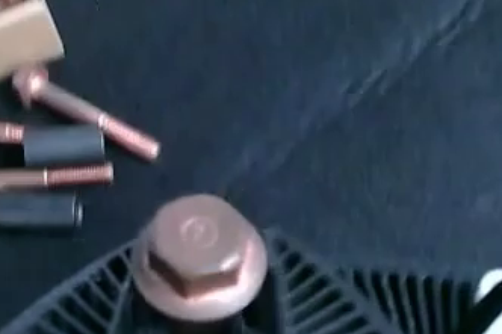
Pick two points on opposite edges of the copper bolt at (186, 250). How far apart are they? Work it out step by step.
Physical size ~ 2.1 cm
Endpoints: (153, 217), (243, 307)
Size in pixels = sqrt((243 - 153)**2 + (307 - 217)**2) = 127 px
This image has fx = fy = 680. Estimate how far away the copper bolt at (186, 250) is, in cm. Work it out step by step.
Distance from the camera = focal length * physical size / size in pixels = 680 * 2.1 / 127 = 11.2 cm
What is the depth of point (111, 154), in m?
0.309
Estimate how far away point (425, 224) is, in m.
0.297
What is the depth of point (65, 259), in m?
0.294
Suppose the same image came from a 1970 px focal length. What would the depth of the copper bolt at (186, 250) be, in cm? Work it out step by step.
Distance from the camera = focal length * physical size / size in pixels = 1970 * 2.1 / 127 = 32.6 cm
